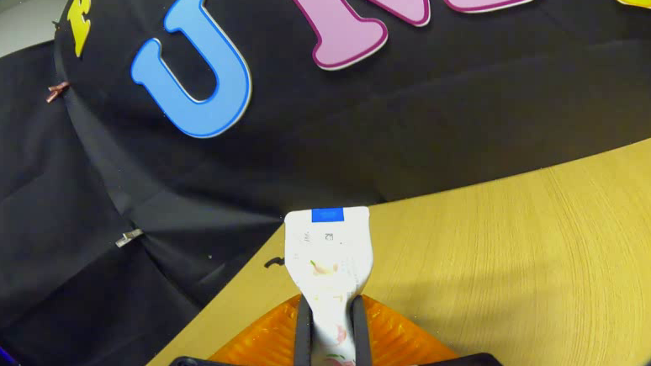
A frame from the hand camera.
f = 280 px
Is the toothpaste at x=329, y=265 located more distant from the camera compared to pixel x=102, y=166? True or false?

false

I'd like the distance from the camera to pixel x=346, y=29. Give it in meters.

0.358 meters

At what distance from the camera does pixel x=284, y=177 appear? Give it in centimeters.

61.3 centimeters

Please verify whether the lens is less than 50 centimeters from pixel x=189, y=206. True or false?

false

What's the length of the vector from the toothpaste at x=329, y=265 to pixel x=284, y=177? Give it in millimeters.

496 millimeters

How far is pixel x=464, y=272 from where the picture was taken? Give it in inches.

12.3 inches

